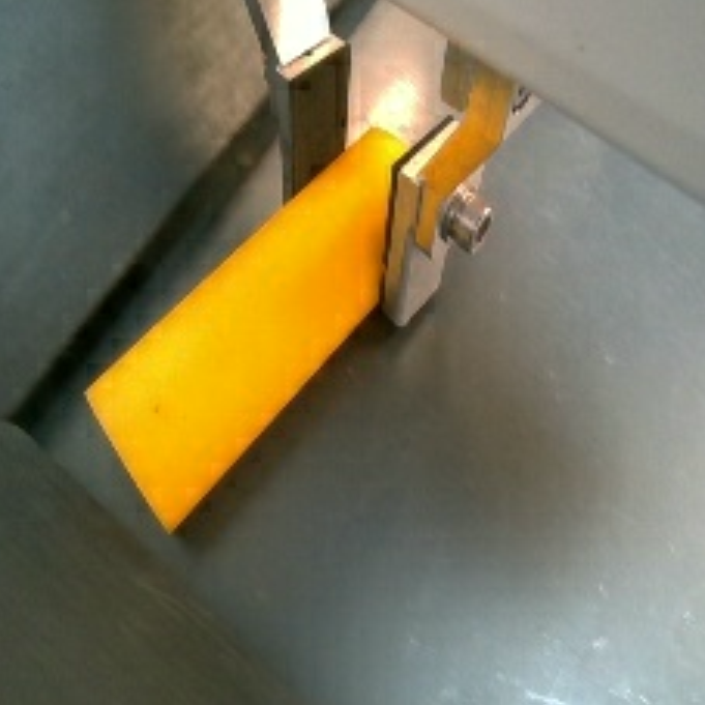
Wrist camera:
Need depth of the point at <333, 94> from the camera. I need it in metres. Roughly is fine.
0.14 metres
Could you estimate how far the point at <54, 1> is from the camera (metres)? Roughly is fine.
0.13 metres
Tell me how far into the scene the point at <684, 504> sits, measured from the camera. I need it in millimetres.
125 millimetres
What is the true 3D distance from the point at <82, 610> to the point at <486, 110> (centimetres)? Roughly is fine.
11 centimetres
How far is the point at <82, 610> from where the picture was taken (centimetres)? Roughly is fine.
9 centimetres
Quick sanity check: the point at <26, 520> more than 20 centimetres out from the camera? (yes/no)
no
